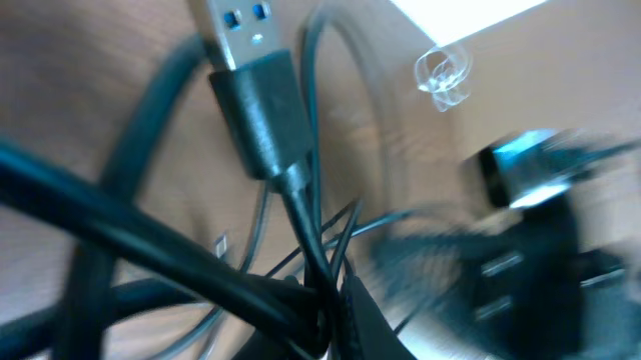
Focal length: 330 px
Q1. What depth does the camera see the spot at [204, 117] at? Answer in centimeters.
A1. about 29.5 cm

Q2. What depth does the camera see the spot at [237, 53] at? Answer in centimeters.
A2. about 6.5 cm

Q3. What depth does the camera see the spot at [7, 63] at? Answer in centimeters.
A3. about 19.6 cm

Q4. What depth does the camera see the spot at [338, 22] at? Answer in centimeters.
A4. about 50.2 cm

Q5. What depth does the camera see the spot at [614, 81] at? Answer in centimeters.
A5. about 67.7 cm

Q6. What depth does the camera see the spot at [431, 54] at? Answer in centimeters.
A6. about 83.1 cm

